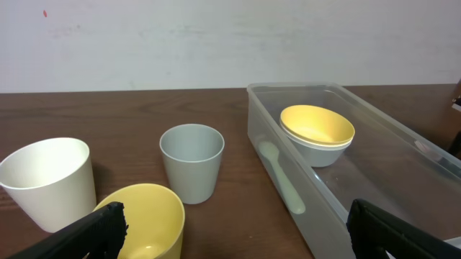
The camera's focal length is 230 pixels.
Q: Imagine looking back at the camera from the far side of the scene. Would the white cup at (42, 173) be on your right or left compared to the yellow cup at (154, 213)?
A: Right.
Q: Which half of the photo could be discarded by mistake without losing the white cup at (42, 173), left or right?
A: Right.
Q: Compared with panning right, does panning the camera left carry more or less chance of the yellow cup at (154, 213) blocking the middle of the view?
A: More.
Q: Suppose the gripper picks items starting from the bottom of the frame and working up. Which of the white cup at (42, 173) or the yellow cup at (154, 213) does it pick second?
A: The white cup.
